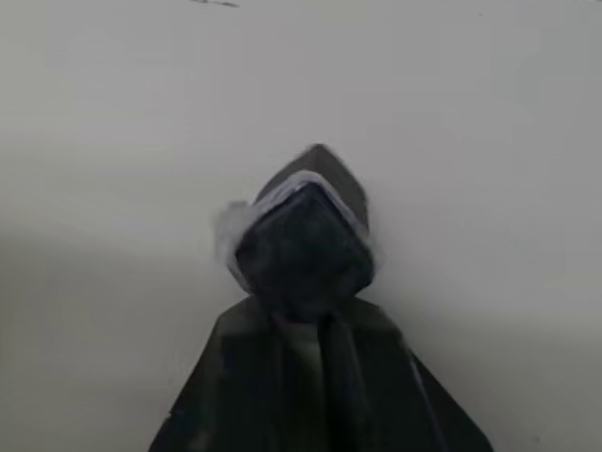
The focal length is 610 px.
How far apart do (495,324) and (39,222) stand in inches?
3.06

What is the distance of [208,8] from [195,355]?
78mm

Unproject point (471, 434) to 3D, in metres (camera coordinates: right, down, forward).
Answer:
(0.019, 0.023, 0.069)

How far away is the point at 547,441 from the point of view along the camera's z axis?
9.3cm

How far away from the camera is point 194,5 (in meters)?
0.133

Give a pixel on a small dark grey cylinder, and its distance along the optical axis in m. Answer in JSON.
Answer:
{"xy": [304, 251], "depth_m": 0.087}

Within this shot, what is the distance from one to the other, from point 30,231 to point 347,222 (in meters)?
0.053

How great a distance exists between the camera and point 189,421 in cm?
6.7

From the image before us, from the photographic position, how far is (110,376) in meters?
0.089

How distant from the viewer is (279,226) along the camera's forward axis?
0.087 metres

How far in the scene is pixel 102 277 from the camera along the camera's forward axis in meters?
0.097

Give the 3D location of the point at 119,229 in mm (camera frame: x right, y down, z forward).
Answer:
(-31, 1, 101)

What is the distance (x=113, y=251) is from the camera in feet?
0.326

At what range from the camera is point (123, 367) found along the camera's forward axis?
3.53 inches
